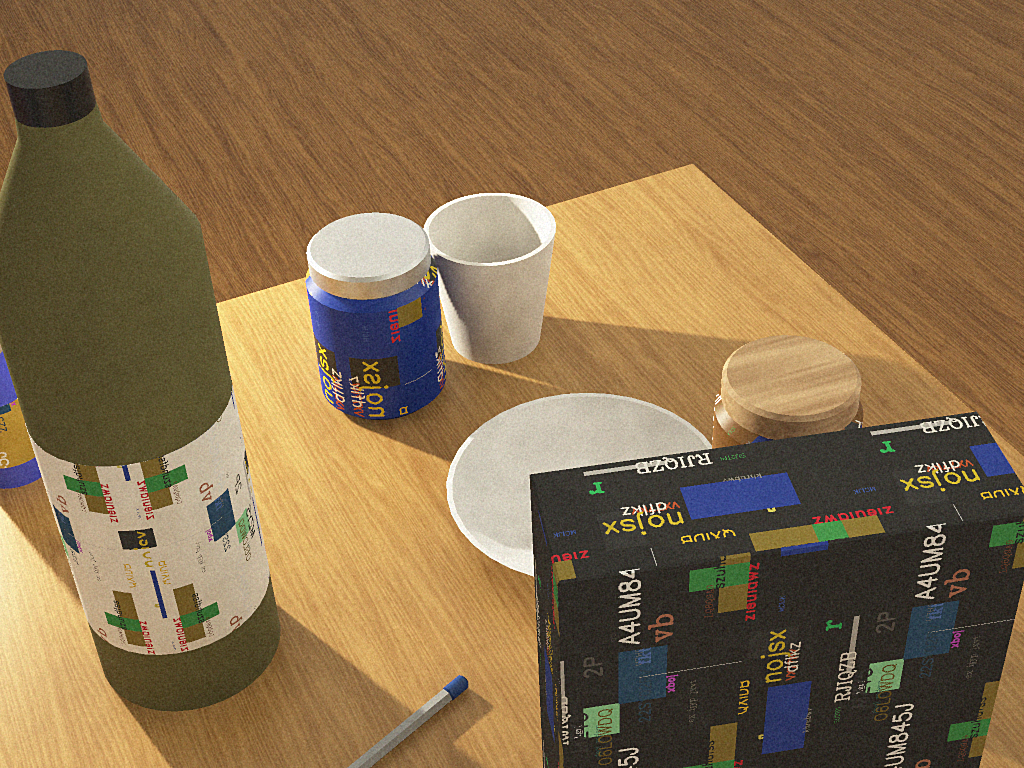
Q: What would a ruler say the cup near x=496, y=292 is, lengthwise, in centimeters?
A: approximately 10.1 cm
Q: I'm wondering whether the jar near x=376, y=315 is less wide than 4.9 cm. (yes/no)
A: no
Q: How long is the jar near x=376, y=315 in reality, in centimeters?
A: approximately 11.7 cm
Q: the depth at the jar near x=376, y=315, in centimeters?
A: approximately 83.2 cm
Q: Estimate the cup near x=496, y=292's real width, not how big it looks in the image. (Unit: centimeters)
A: approximately 6.6 cm
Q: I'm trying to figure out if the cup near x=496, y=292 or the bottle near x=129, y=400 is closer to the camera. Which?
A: the bottle
